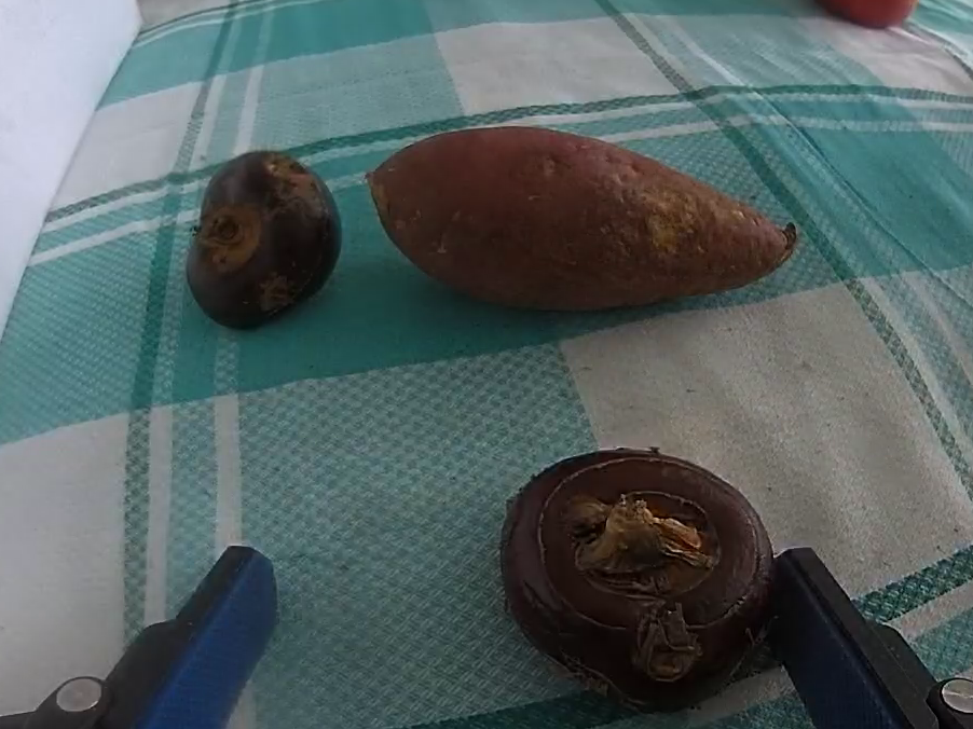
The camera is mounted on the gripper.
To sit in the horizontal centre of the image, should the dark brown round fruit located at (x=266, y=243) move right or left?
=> Right.
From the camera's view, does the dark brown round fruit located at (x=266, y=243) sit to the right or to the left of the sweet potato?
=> Left.
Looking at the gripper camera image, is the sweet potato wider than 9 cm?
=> No.
